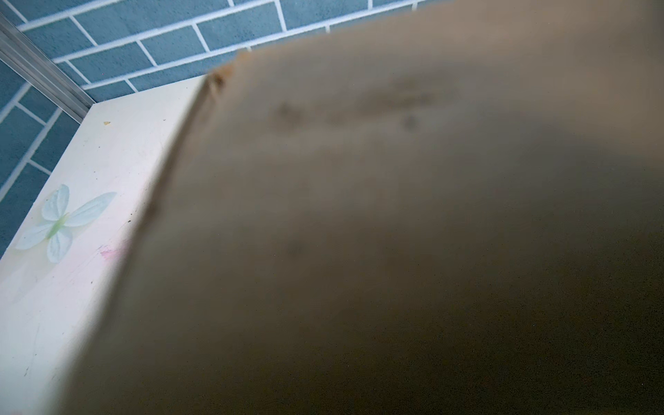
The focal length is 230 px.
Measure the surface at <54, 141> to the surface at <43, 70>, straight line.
9.8 cm
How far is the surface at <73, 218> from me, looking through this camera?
27.0 cm
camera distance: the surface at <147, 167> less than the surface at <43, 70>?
Yes
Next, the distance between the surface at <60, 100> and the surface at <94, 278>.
35.8 cm
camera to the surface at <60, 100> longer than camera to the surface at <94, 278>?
Yes
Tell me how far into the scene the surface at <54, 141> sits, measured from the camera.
37.8 cm
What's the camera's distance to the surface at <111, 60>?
36.8 cm
